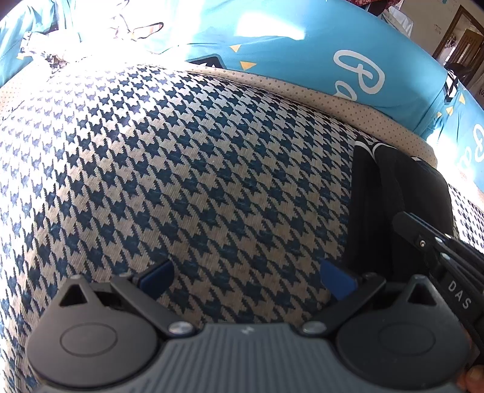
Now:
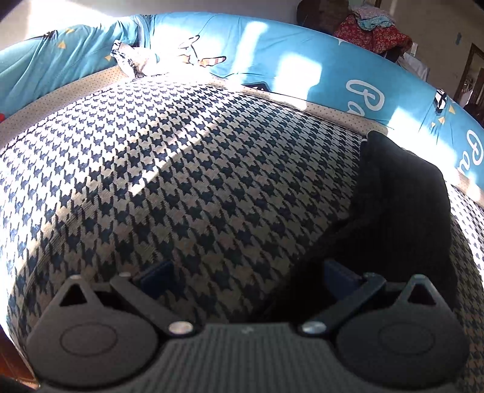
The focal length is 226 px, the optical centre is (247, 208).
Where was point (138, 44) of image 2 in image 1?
[56, 27]
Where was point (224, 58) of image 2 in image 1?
[161, 25]
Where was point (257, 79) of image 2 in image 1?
[207, 51]
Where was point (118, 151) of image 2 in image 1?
[26, 234]
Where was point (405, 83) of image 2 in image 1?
[411, 60]
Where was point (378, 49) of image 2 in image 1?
[362, 0]
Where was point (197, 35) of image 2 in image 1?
[126, 0]
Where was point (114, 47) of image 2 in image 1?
[22, 43]
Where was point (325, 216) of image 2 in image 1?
[301, 306]
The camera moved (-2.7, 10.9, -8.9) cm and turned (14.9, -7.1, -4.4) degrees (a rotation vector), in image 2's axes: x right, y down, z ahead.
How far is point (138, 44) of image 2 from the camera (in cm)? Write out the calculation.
In image 1: (56, 27)
Lens distortion: too large to triangulate
Depth by eye ≈ 40.2 cm
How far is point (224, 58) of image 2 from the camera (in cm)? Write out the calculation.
In image 1: (161, 25)
Lens distortion: too large to triangulate
Depth by eye ≈ 40.1 cm
